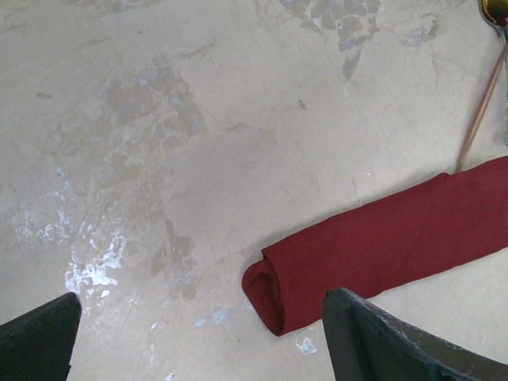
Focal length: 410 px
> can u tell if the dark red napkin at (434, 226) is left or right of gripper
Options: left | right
right
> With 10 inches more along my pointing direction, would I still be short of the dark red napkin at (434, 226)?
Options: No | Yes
No
